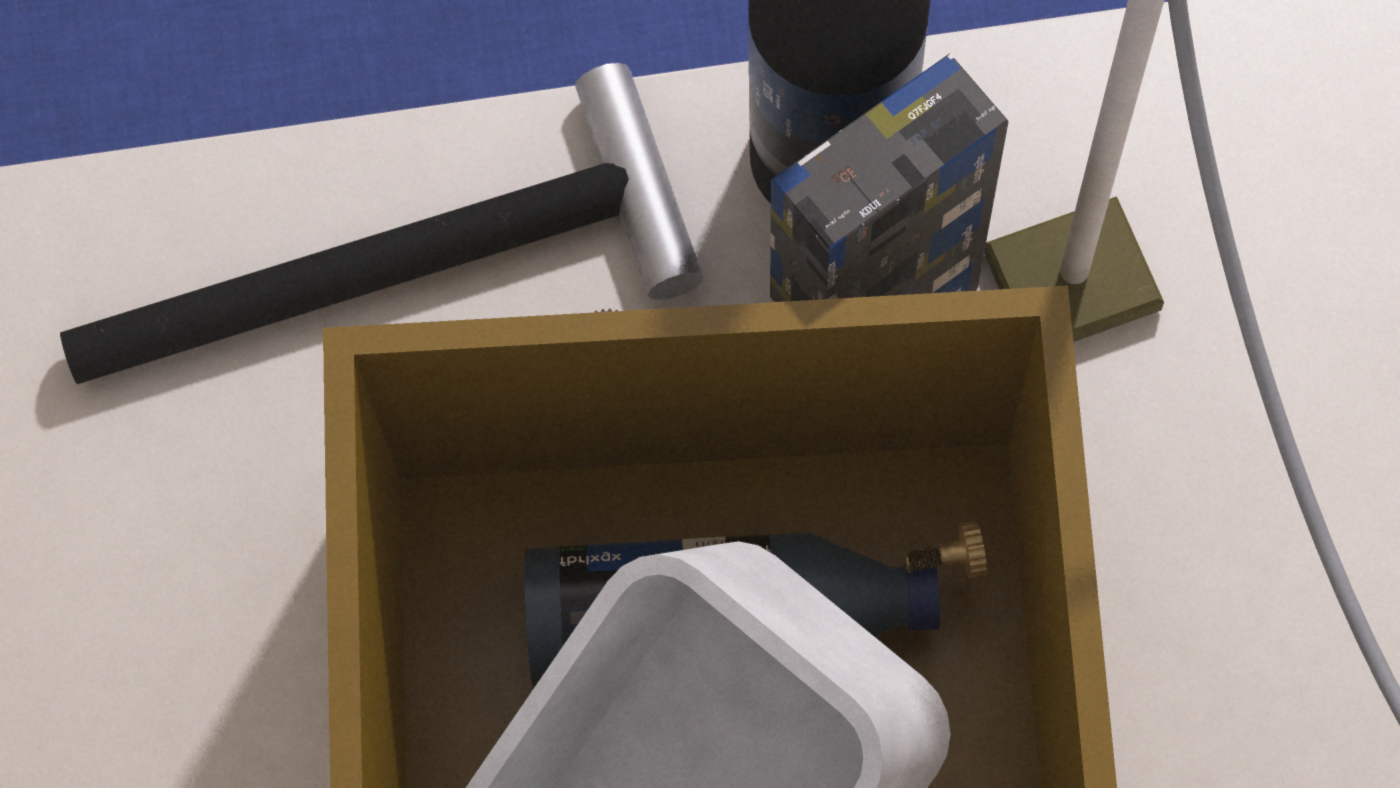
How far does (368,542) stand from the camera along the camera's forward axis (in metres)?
1.270

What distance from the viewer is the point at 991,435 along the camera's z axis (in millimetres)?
1400

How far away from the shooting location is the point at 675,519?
4.607 feet

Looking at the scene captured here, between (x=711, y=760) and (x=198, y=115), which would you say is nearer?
(x=711, y=760)

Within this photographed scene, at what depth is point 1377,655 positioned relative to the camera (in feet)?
3.826

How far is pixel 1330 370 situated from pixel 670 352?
335 millimetres

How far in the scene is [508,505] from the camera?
1408mm

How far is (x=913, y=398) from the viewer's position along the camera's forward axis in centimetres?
134.5

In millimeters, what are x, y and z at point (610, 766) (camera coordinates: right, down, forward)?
(-36, 151, 1273)

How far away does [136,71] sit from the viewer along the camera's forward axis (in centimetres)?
245.9

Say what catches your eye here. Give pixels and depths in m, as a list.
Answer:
- box [892,196]: 1.248 m

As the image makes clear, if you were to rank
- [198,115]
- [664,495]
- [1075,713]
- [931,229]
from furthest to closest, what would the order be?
[198,115] → [664,495] → [931,229] → [1075,713]

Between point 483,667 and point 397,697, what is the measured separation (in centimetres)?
4.9

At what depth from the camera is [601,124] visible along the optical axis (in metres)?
1.445

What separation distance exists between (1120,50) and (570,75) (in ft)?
4.225

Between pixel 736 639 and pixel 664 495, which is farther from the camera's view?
pixel 664 495

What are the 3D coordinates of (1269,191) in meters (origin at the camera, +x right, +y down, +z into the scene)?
(0.264, -0.094, 1.453)

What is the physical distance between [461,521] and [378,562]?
0.106 meters
